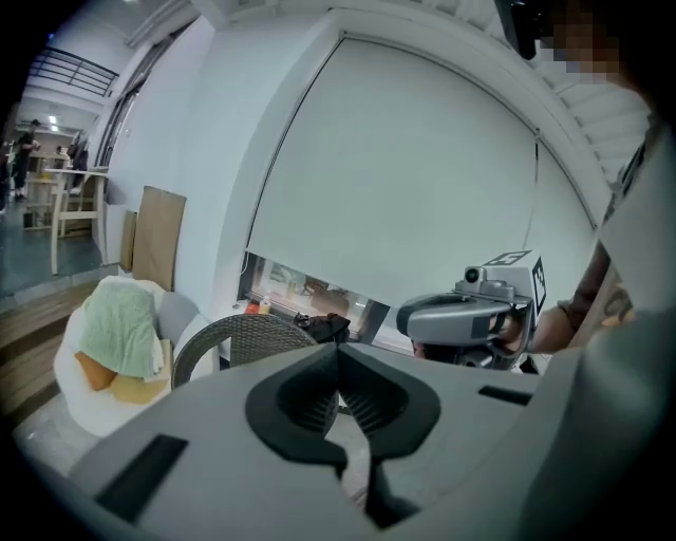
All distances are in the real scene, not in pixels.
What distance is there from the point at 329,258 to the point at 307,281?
54.1 cm

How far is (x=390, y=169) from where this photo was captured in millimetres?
762

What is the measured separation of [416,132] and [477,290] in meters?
1.052

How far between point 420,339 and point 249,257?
1126mm

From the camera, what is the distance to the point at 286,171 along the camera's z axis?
80.4 cm

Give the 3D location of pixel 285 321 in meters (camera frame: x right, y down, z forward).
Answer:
(-0.207, 0.207, 0.603)

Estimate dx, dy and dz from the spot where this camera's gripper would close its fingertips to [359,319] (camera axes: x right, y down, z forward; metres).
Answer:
(0.153, 0.313, 1.030)

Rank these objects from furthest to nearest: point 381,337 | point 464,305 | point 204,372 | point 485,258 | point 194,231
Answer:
point 381,337 → point 485,258 → point 194,231 → point 204,372 → point 464,305

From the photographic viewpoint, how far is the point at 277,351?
0.584 meters

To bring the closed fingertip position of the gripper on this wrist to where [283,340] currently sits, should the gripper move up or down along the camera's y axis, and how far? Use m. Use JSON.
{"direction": "down", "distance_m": 0.230}

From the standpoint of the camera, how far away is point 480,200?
0.741 m

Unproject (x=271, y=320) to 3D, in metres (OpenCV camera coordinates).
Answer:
(-0.259, 0.201, 0.590)

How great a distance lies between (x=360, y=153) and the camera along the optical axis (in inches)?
29.91

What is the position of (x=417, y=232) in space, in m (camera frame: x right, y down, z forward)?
(0.433, -0.201, 0.802)

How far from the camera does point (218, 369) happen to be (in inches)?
24.61

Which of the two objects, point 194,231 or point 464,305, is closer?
point 464,305

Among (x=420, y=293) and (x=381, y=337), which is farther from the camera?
(x=381, y=337)

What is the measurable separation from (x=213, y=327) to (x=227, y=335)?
6.4cm

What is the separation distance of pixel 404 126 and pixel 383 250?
768 millimetres

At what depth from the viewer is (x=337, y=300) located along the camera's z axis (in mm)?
1296

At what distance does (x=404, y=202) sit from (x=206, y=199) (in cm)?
104.2

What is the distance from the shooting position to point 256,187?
786 mm

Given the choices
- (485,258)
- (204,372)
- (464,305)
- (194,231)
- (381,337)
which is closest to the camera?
(464,305)

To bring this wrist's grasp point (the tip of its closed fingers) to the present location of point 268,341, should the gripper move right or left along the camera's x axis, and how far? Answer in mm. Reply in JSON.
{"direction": "left", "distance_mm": 283}

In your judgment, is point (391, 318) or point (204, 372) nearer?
point (204, 372)

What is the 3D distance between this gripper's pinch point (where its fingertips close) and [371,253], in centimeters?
76.2

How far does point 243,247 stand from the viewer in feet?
2.941
